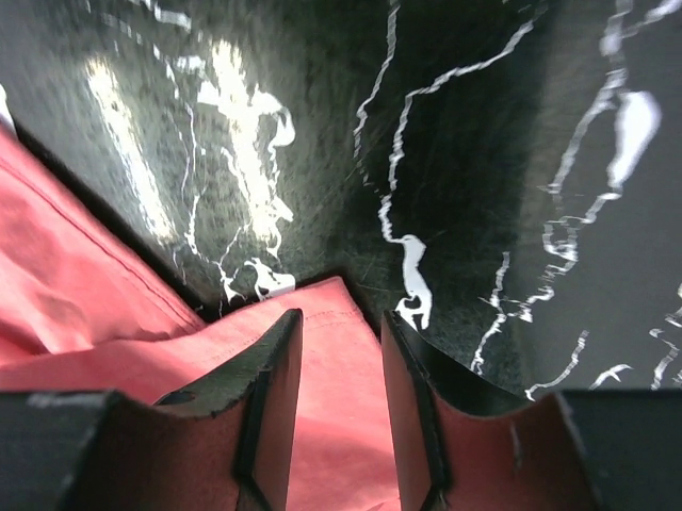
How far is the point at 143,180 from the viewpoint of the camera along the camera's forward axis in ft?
0.487

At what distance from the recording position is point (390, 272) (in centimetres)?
15.5

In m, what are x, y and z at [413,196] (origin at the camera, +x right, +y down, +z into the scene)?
(0.022, -0.020, 0.134)

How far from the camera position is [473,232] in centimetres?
13.8

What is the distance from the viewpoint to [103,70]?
12.6cm

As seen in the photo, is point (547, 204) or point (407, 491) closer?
point (407, 491)

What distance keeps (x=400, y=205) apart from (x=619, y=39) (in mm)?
70

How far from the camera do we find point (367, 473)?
222 millimetres

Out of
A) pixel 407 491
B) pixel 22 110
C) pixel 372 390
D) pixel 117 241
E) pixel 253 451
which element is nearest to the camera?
pixel 253 451

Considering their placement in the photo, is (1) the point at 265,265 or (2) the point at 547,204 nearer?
(2) the point at 547,204

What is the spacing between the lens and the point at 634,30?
0.319 feet

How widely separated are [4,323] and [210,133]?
148 mm

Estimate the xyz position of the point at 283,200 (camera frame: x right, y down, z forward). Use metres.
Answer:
(-0.021, -0.020, 0.144)

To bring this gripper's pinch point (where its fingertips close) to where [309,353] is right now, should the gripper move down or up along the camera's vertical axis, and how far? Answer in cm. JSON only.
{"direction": "down", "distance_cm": 2.3}

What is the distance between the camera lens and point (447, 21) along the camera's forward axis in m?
0.102

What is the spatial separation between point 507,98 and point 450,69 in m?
0.017

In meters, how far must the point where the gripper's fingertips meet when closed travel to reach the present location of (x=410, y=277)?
0.030

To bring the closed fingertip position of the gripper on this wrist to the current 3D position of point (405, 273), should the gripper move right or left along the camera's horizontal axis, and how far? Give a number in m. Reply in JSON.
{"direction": "right", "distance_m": 0.024}

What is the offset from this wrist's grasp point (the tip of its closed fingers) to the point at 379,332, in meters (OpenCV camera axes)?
(0.016, 0.011, 0.027)

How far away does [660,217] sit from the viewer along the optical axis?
0.407ft

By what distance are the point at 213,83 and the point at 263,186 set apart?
0.115 feet

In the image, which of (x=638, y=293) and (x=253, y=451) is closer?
(x=253, y=451)

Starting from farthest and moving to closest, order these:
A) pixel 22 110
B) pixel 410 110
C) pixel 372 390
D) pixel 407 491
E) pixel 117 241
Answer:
pixel 372 390
pixel 117 241
pixel 22 110
pixel 410 110
pixel 407 491

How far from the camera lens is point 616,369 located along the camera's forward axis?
0.166m

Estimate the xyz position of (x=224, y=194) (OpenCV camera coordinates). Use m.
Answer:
(-0.042, -0.023, 0.146)

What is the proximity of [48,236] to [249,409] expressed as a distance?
143 millimetres

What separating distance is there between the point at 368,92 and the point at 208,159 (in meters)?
0.058
